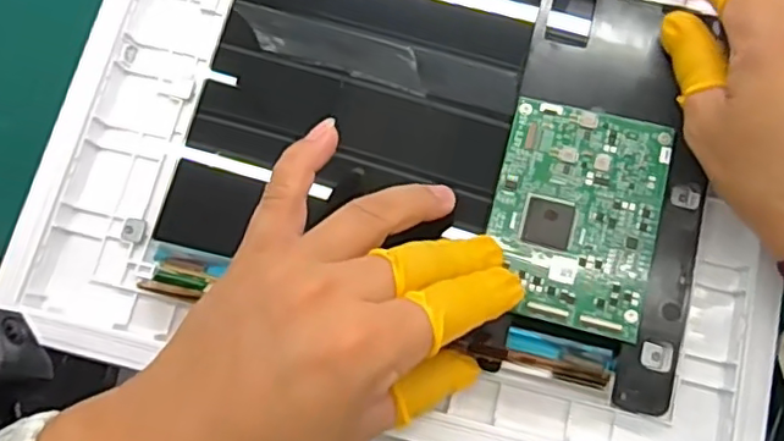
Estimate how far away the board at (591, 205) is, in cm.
30.6
